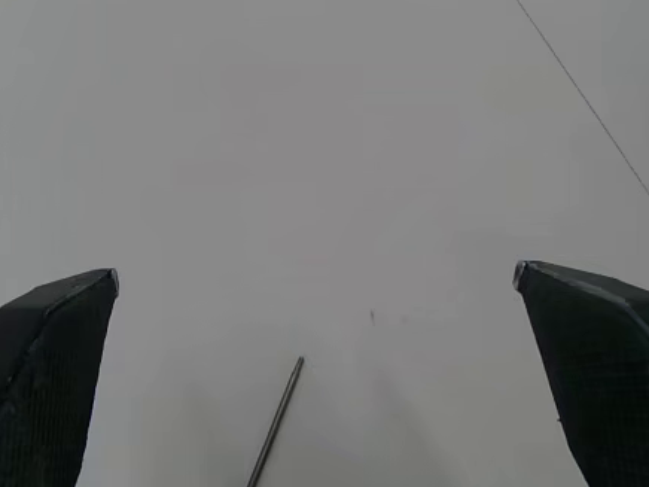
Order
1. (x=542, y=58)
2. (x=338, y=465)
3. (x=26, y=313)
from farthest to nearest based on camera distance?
(x=542, y=58), (x=338, y=465), (x=26, y=313)

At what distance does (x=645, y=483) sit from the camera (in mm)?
73

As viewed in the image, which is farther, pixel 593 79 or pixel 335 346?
pixel 593 79

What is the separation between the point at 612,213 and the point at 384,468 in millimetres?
183

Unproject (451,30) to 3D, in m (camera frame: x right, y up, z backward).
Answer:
(0.071, 0.120, -0.338)

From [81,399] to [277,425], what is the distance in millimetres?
149

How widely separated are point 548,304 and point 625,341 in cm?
2.1

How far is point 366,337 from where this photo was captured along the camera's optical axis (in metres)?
0.247

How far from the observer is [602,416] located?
81mm

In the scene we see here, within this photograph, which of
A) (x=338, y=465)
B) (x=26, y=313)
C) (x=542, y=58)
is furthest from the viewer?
(x=542, y=58)

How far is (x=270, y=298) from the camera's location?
24.3cm

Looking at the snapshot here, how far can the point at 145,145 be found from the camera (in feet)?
0.843

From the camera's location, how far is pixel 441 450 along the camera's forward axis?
0.231m

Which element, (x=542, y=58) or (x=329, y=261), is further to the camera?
(x=542, y=58)

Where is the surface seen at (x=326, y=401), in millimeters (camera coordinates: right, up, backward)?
(1, -61, -232)

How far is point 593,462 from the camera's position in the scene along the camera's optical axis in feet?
0.274

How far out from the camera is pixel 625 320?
77mm

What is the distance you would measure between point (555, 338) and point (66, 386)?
2.84 inches

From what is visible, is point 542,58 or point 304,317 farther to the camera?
point 542,58

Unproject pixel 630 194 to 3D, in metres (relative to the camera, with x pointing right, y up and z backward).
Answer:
(0.159, 0.026, -0.324)

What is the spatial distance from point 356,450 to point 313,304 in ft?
0.195

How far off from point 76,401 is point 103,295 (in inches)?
0.74

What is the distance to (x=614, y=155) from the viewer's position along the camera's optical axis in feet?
1.087
